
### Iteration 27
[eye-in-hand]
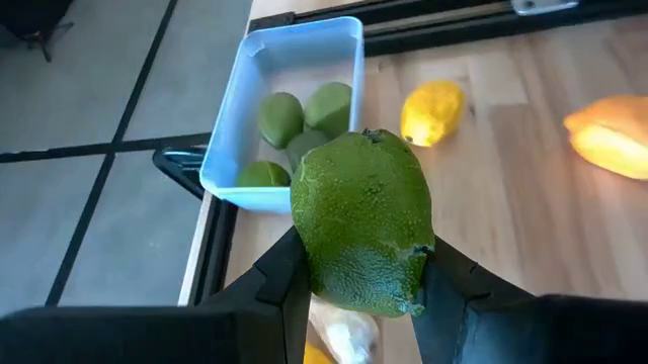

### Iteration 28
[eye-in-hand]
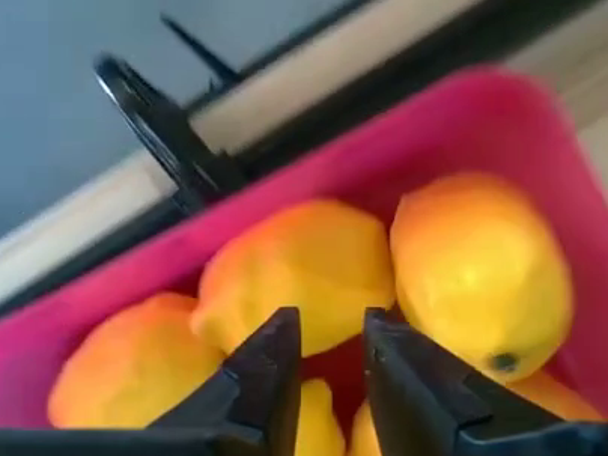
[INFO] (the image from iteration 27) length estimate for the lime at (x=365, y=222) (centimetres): 4.7
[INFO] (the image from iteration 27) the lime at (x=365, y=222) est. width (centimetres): 3.3
